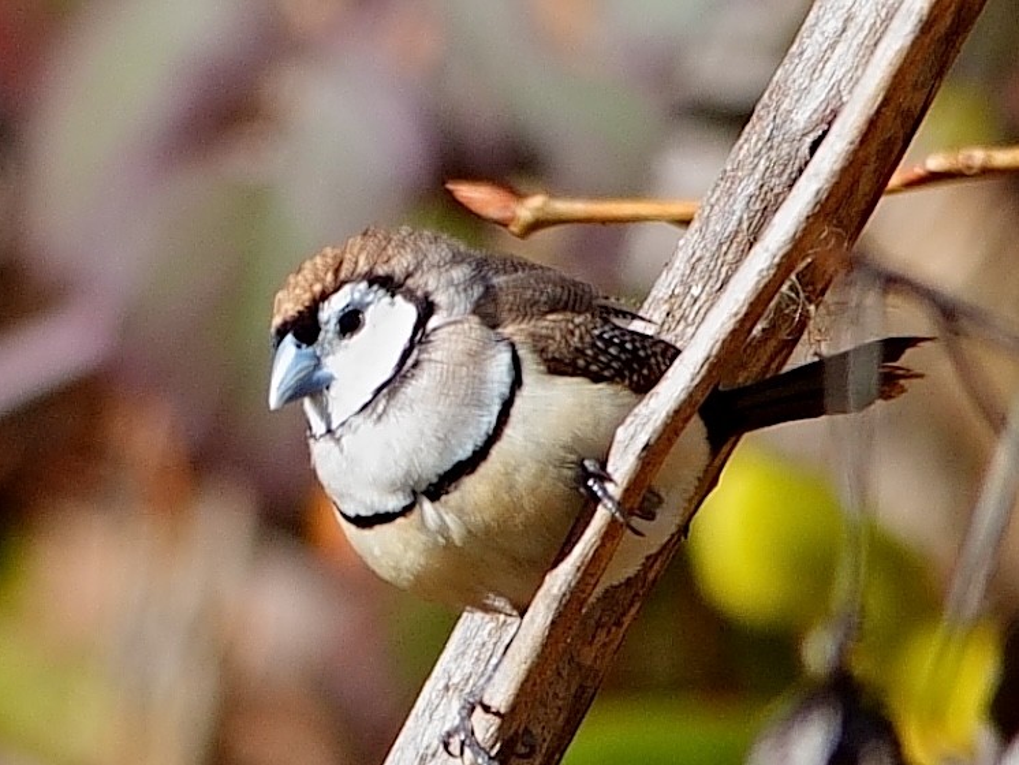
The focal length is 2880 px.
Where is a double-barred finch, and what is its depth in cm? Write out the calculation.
Position in the image: (499, 409)
Edges: (275, 392), (898, 392)
Size in pixels = 898 - 275 = 623 px
Physical size ≈ 8.5 cm
Depth = focal length × physical size / size in pixels = 2880 × 8.5 / 623 = 39.3 cm
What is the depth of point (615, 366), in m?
0.39
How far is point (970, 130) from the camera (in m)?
0.56
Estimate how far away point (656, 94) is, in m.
0.56
